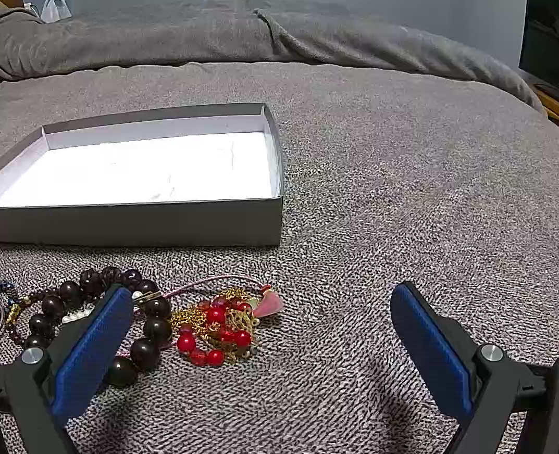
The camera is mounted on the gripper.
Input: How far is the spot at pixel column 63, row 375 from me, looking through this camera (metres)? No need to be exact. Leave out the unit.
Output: 0.06
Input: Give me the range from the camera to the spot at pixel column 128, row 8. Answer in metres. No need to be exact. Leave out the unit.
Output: 1.03
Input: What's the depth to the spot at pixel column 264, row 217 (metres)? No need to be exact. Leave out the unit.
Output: 0.19
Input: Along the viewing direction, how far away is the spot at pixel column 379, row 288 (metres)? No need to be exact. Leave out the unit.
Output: 0.17
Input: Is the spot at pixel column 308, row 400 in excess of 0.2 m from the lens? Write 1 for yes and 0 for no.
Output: 0
